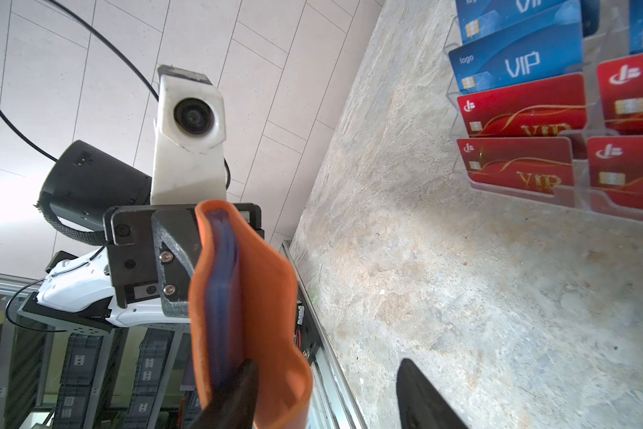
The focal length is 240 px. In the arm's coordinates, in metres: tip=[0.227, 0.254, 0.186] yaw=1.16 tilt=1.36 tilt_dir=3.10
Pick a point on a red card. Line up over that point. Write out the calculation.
Red card: pixel (536, 109)
Spot straight below the gripper: (320, 373)
Offset right in the picture ≈ 0.099 m
Offset up in the picture ≈ 0.143 m
Picture right, in the arm's axes = (cos(yaw), sin(yaw)) = (cos(1.16), sin(1.16)) = (0.399, 0.917)
Picture up, in the arm's axes = (-sin(yaw), cos(yaw)) = (-0.917, 0.399)
Move = offset right · picture right + offset up · picture up = 0.099 · (0.399, 0.917) + 0.143 · (-0.917, 0.399) = (-0.092, 0.148) m
Target = tip + move = (0.227, 0.254) + (-0.092, 0.148) = (0.135, 0.402) m
Length of the move = √((-0.092)² + 0.148²) = 0.174 m
Lined up already (within 0.02 m)? 0.174 ≥ 0.02, so no
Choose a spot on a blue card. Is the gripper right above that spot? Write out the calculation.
Blue card: pixel (534, 50)
Spot straight below the gripper: (320, 373)
Offset right in the picture ≈ 0.116 m
Offset up in the picture ≈ 0.161 m
Picture right, in the arm's axes = (cos(yaw), sin(yaw)) = (cos(1.16), sin(1.16)) = (0.399, 0.917)
Picture up, in the arm's axes = (-sin(yaw), cos(yaw)) = (-0.917, 0.399)
Move = offset right · picture right + offset up · picture up = 0.116 · (0.399, 0.917) + 0.161 · (-0.917, 0.399) = (-0.101, 0.171) m
Target = tip + move = (0.227, 0.254) + (-0.101, 0.171) = (0.126, 0.425) m
Length of the move = √((-0.101)² + 0.171²) = 0.199 m
Lined up (within 0.02 m)? 0.199 ≥ 0.02, so no
